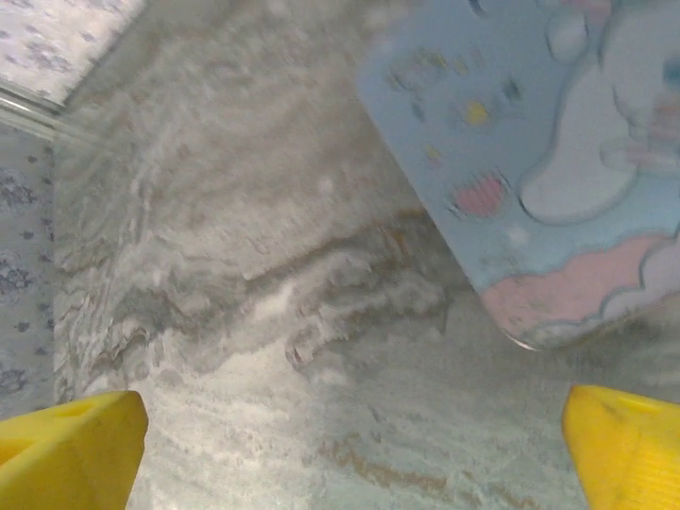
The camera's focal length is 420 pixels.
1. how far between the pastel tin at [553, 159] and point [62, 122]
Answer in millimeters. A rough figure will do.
The distance is about 610 mm.
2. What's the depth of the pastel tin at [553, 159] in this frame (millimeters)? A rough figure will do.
Estimated at 119 mm.
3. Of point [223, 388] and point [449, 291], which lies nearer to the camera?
I'd say point [449, 291].
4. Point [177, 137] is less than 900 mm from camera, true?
Yes
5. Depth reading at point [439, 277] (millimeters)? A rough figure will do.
Close to 208 mm.
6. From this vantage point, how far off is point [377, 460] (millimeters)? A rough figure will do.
About 206 mm.
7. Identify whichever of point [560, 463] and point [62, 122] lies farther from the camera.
Point [62, 122] is deeper.
